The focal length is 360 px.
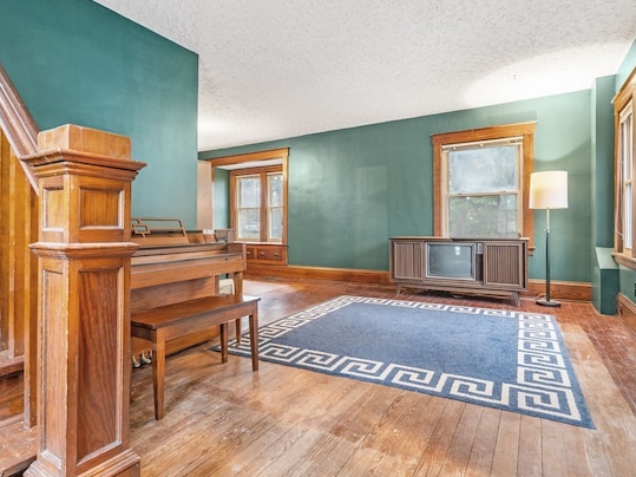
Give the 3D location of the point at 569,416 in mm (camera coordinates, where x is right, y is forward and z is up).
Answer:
(1233, 1781, -872)

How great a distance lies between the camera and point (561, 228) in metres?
4.67

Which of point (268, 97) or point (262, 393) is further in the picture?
point (268, 97)

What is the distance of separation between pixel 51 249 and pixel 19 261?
0.39m

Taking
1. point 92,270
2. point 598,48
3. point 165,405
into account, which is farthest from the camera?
point 598,48

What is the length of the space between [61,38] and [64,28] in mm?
74

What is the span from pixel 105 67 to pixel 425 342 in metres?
3.34

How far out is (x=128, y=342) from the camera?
37.2 inches

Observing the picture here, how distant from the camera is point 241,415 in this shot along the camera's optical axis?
5.87ft

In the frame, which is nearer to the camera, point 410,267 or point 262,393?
point 262,393

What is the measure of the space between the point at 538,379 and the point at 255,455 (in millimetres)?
1782

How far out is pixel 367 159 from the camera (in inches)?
239

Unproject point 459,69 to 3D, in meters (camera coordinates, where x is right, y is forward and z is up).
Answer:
(1.52, 3.88, 1.82)

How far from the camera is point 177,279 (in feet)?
7.20

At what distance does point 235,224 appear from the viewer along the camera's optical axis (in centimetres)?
852

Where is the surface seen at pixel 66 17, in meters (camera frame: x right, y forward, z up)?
(-1.80, 2.55, 1.58)

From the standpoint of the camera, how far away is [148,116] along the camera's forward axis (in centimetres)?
310

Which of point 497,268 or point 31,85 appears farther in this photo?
point 497,268

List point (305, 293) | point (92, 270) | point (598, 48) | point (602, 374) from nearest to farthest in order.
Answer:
point (92, 270)
point (602, 374)
point (598, 48)
point (305, 293)

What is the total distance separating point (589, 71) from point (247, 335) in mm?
4551

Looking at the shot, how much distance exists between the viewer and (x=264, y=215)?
26.0 feet

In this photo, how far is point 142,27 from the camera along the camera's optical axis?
304 centimetres

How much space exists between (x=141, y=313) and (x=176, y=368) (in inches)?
23.4
